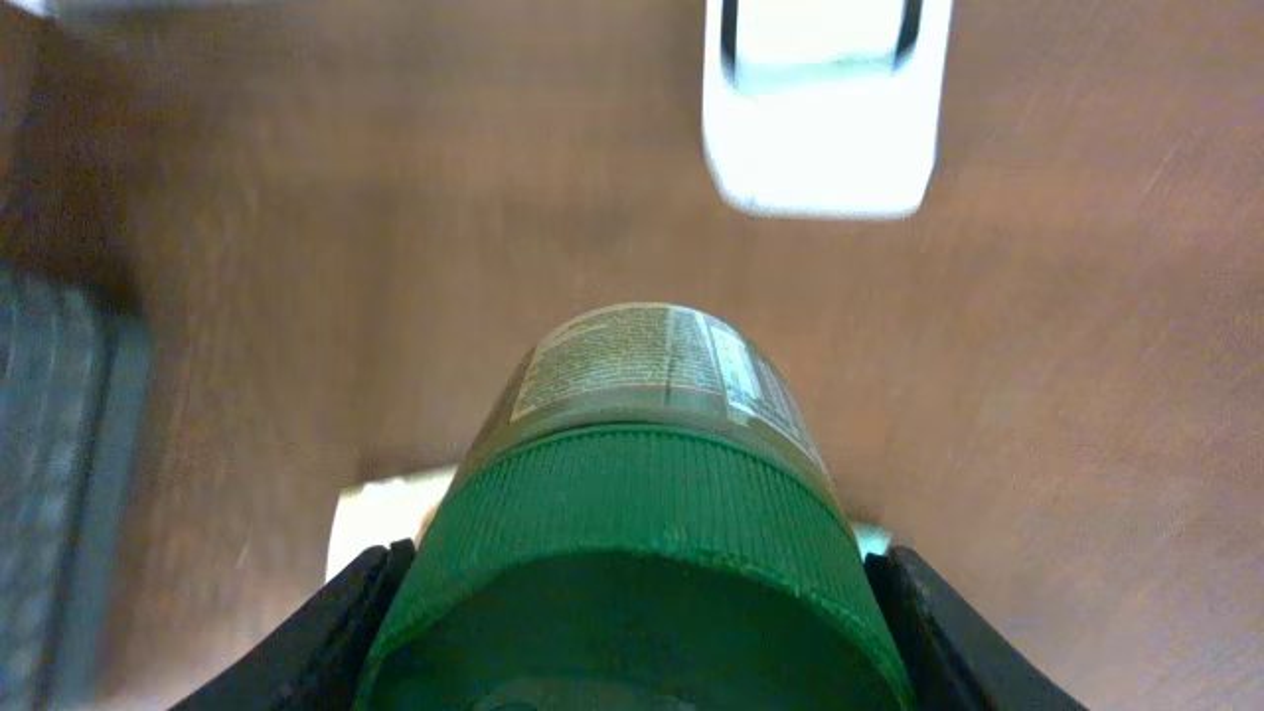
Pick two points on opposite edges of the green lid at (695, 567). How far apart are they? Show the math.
Physical size ≈ 5.5 cm
Edge pixels: (413, 567), (862, 567)
Apparent size = 862 - 413 = 449 px
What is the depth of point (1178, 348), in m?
0.24
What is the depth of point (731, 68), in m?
0.26
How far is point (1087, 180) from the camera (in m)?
0.26
